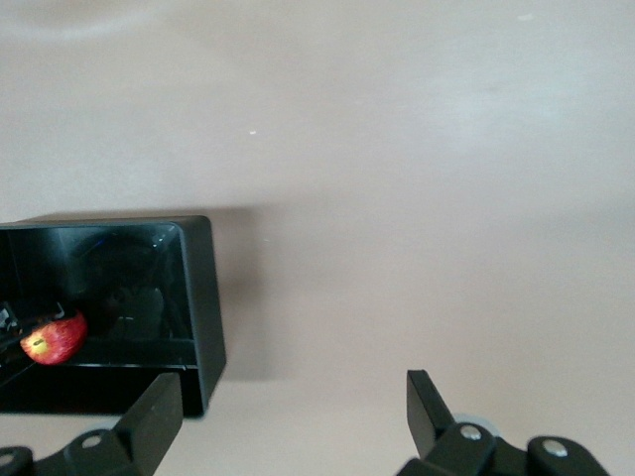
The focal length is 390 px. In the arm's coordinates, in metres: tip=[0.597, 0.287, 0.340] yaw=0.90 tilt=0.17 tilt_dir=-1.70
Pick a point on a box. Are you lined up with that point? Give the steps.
Box: at (137, 275)
Going straight down, the gripper lands at: (346, 233)
Gap right in the picture ≈ -0.280 m
Gap up in the picture ≈ -0.055 m
Picture right, in the arm's axes = (cos(yaw), sin(yaw)) = (cos(0.90), sin(0.90)) = (0.622, 0.783)
Picture up, in the arm's axes = (-sin(yaw), cos(yaw)) = (-0.783, 0.622)
Move = gap right × picture right + gap up × picture up = -0.280 × (0.622, 0.783) + (-0.055) × (-0.783, 0.622) = (-0.131, -0.253) m
New position = tip + move = (0.597, 0.287) + (-0.131, -0.253) = (0.466, 0.034) m
Length of the move = √((-0.131)² + (-0.253)²) = 0.285 m
Lined up (within 0.02 m)? 0.285 ≥ 0.02, so no
